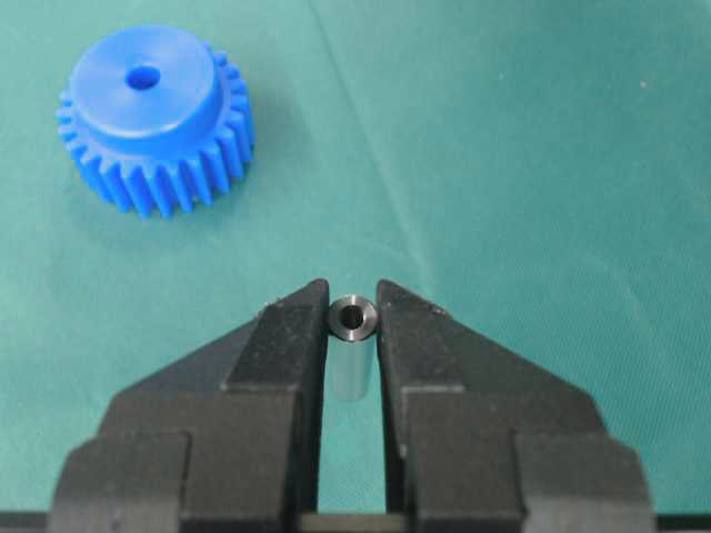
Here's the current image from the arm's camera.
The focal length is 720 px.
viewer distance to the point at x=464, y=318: 11.2 inches.
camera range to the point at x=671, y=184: 12.3 inches.
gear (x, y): x=156, y=120
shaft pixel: x=352, y=320
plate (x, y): Plate not visible.
